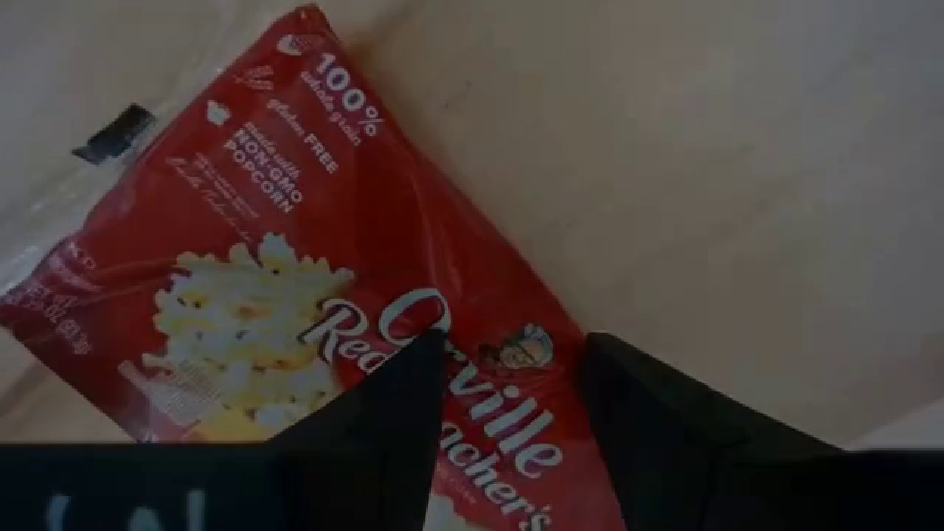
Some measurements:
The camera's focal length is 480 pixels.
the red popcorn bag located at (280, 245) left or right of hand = Left.
